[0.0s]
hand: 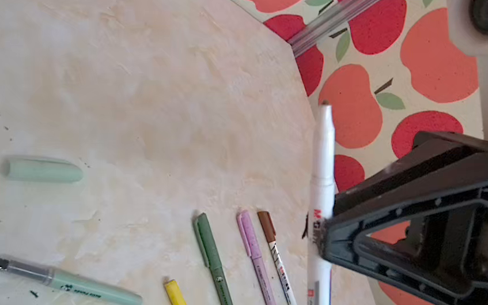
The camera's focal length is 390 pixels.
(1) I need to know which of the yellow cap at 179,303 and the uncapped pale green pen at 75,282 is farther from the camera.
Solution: the yellow cap
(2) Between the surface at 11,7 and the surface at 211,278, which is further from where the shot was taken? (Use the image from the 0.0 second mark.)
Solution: the surface at 211,278
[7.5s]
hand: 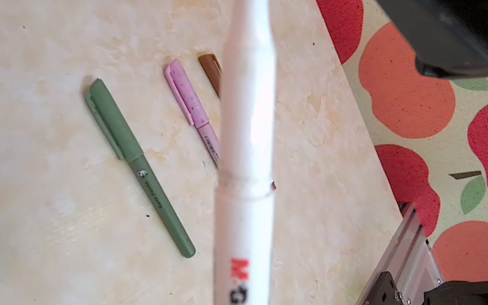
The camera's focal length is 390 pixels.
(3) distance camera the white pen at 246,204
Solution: about 6 centimeters
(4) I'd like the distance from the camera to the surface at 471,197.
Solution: about 65 centimeters
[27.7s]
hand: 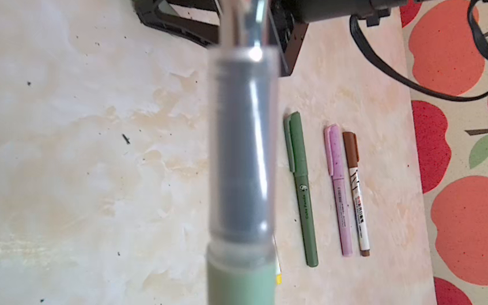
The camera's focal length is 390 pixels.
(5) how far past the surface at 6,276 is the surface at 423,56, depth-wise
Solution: about 67 centimeters
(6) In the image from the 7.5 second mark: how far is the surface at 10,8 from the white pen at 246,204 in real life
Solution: about 26 centimeters
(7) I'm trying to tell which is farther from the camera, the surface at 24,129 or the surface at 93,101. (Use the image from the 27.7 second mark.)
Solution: the surface at 93,101
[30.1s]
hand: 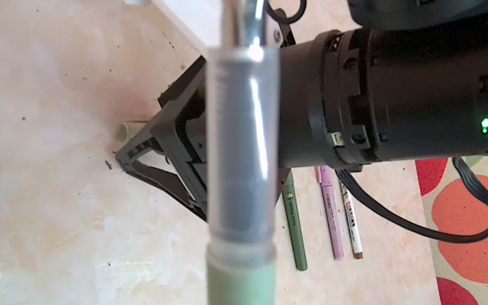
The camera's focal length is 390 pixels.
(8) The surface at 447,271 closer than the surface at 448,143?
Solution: no
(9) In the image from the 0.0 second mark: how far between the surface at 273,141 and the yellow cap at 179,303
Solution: about 36 centimeters
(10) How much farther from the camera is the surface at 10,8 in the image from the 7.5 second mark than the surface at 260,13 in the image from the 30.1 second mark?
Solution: 20 centimeters
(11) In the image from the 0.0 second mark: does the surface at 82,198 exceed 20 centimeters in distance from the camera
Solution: yes
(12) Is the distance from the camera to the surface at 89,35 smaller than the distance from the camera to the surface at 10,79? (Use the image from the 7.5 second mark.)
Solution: no
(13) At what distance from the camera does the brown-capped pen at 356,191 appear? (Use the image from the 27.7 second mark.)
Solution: about 47 centimeters
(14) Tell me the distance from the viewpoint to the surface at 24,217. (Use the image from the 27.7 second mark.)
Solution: about 17 centimeters
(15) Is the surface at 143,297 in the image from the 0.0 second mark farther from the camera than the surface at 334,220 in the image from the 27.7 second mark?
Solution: no
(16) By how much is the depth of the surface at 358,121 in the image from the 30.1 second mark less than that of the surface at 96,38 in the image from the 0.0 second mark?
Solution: 25 centimeters
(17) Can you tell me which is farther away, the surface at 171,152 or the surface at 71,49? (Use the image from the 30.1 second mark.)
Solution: the surface at 71,49
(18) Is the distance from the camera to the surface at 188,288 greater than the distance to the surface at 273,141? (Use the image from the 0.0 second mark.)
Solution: no
